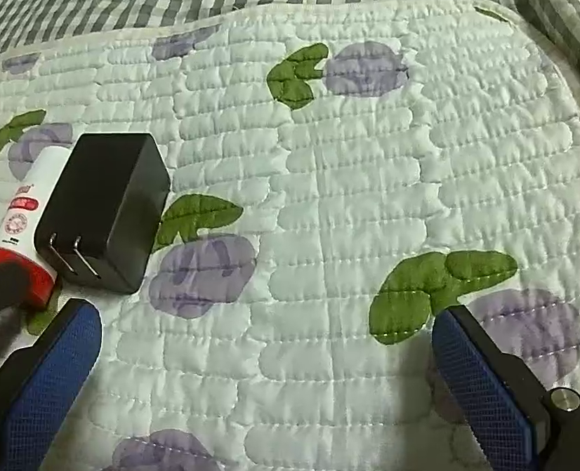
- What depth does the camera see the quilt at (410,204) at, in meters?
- approximately 0.157m
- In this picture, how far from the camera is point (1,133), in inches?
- approximately 9.4in
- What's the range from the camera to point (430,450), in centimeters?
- approximately 10.8cm
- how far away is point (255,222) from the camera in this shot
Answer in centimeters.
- approximately 17.7cm
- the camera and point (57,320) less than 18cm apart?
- yes
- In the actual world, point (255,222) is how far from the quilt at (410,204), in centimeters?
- approximately 6.2cm
